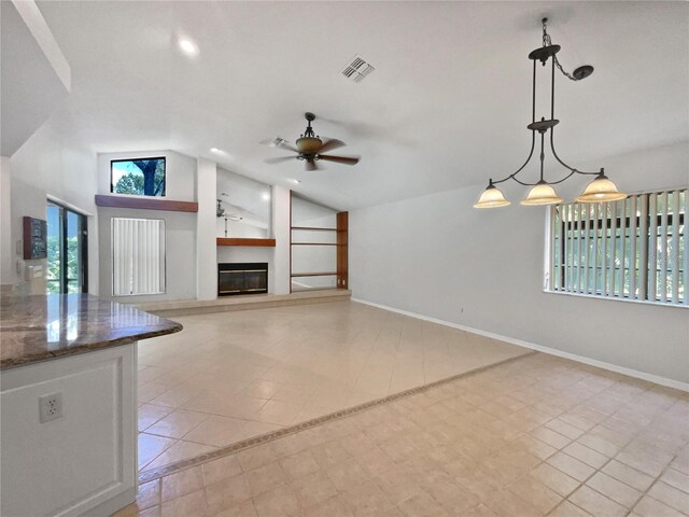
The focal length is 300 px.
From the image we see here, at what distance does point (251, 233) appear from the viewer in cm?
911

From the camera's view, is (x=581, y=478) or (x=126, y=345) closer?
(x=126, y=345)

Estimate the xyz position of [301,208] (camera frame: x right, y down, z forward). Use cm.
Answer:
(-129, -151, 908)

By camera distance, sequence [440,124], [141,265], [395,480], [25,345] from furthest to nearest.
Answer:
[141,265] > [440,124] > [395,480] > [25,345]

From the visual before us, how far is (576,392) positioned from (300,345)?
3.31 meters

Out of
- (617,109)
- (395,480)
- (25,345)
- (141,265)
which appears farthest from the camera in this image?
(141,265)

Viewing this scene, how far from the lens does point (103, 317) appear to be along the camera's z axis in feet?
6.26

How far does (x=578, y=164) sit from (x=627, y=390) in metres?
2.66

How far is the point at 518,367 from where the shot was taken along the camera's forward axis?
11.9ft

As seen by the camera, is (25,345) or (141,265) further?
(141,265)

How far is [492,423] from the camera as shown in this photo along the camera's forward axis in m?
2.45

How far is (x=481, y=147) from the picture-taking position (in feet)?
12.9

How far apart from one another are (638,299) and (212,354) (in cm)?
518

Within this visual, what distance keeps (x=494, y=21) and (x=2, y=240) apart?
440cm

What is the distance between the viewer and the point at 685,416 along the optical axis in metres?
2.59

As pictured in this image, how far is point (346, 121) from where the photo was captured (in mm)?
3930

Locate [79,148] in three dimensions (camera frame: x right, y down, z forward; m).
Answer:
(-4.39, -1.82, 4.96)

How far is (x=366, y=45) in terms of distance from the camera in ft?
8.67

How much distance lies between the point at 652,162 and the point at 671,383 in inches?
92.4

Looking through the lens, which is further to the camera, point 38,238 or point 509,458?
point 38,238

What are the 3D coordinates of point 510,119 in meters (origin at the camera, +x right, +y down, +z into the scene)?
(1.80, -1.51, 3.26)

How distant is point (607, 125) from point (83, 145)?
295 inches

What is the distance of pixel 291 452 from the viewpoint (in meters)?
2.06
